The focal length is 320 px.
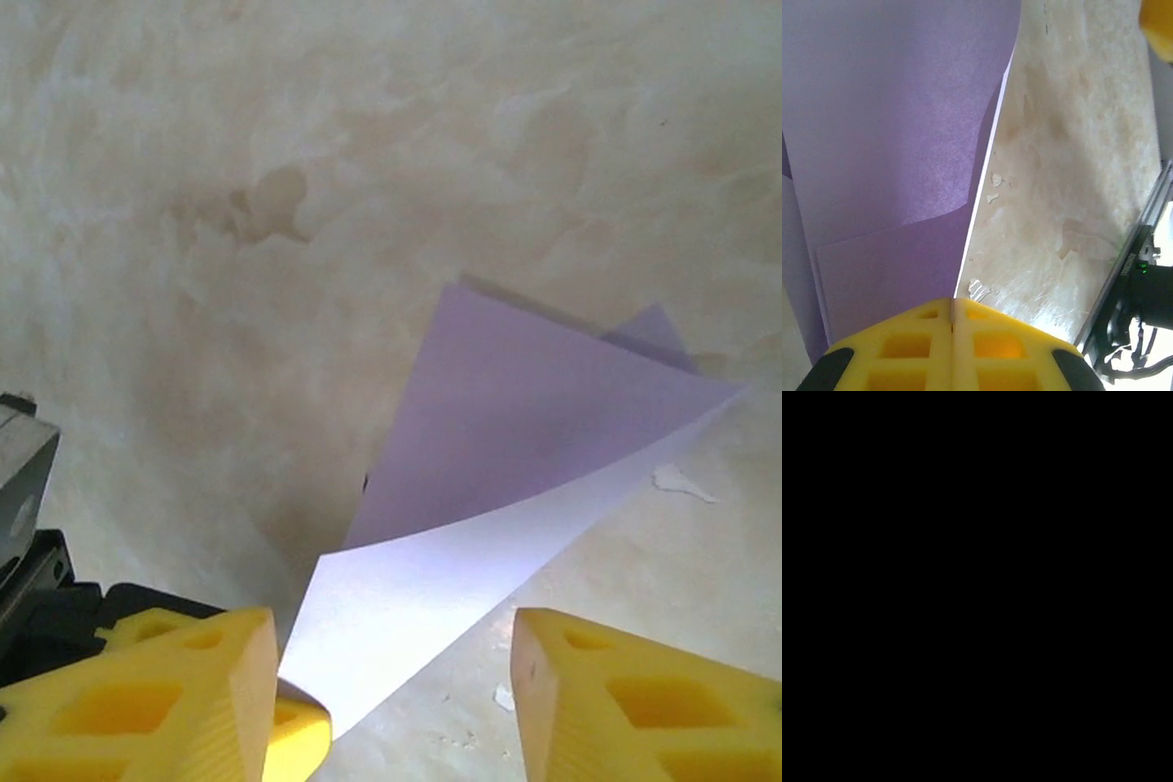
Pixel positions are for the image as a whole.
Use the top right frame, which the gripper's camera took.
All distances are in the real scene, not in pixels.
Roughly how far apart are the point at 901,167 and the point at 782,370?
7.3 centimetres

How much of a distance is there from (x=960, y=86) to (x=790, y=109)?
0.082m

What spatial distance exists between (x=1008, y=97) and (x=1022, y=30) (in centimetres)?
4.8

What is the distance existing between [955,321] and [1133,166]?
0.370 m

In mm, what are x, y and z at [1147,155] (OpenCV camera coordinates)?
(226, -54, 447)

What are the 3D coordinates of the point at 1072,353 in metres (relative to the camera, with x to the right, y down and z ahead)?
(0.019, 0.031, 0.065)

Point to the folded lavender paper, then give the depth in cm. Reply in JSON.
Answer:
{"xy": [898, 163], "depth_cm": 11.6}

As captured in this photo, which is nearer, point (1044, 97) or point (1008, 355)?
point (1008, 355)

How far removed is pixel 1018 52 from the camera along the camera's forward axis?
192 millimetres

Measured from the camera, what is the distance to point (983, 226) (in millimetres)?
160

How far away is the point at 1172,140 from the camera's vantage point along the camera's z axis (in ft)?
1.838

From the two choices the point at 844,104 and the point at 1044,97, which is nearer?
the point at 844,104

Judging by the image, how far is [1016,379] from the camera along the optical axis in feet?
0.196

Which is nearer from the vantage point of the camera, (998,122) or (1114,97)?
(998,122)

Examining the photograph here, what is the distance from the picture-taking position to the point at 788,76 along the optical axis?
0.288 feet

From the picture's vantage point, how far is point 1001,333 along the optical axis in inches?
2.82

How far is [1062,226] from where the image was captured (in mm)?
233

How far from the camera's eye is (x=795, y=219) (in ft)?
0.293
